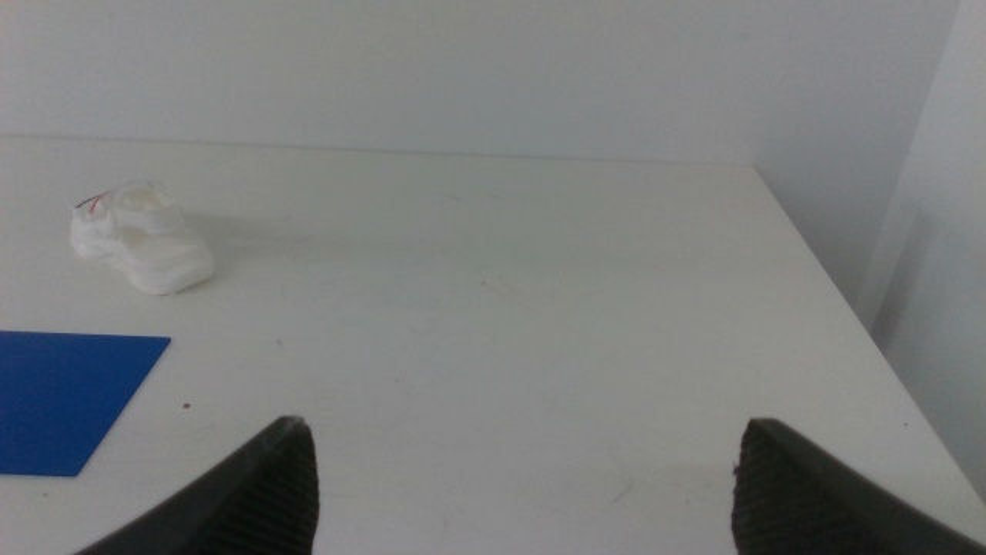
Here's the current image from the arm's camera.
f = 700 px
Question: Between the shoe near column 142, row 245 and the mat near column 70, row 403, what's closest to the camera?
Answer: The mat.

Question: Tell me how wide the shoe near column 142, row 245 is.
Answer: 5 cm.

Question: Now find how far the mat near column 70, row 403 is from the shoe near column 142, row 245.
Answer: 13 cm.

